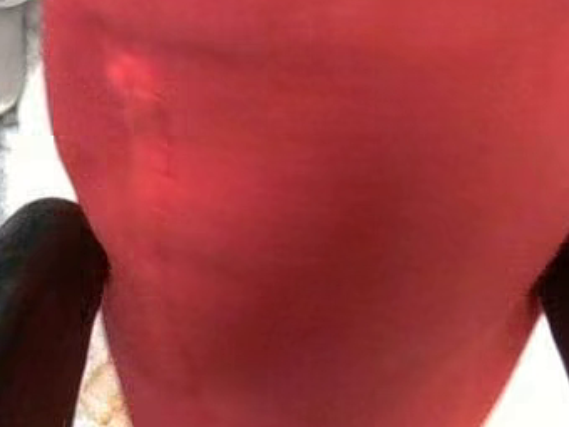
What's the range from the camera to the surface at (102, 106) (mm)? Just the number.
62

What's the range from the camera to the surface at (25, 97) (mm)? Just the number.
658

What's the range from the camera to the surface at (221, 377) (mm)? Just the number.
84

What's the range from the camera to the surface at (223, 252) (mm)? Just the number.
67

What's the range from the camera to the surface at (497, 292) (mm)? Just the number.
80

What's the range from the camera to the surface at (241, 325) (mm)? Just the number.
76

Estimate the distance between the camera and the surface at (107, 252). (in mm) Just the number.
82

